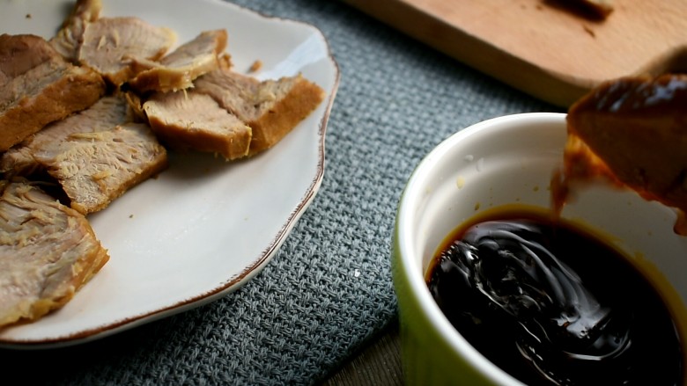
> Work out how far the sliced braised beef seen at (102,163) is from the camera's viewpoint. I need it in inches. Answer in JSON.
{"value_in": 14.1}
